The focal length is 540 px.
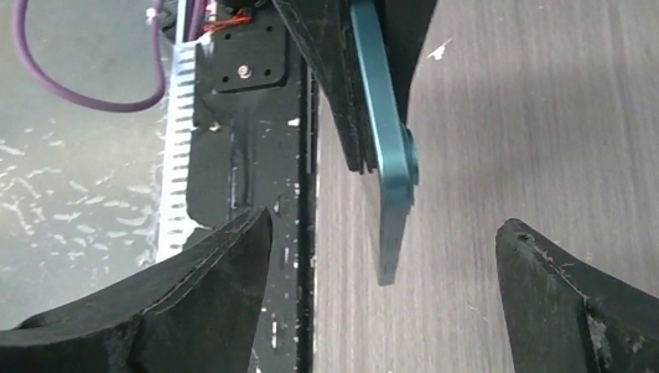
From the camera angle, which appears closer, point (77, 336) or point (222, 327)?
point (77, 336)

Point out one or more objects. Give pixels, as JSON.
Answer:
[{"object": "cable", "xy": [24, 4]}]

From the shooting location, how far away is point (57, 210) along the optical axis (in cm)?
51.8

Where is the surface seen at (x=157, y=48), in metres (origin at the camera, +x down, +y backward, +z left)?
(-0.126, -0.505, 0.155)

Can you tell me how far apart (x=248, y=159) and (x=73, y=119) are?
19.8 cm

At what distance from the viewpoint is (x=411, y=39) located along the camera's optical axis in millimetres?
159

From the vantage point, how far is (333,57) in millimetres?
162

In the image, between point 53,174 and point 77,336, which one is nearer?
point 77,336

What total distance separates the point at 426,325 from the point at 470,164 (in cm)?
11.8

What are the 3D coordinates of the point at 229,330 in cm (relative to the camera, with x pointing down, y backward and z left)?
(3.1, -11.9, 2.1)

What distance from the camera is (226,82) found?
468 millimetres

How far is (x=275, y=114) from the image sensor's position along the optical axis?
450 mm

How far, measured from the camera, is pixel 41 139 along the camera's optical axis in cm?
54.5

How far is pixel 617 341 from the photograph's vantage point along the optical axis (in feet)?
0.220

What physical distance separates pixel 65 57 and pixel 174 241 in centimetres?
23.8

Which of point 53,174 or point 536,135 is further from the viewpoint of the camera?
point 53,174

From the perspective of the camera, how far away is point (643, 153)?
33.4cm

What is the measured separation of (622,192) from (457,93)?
0.136 metres
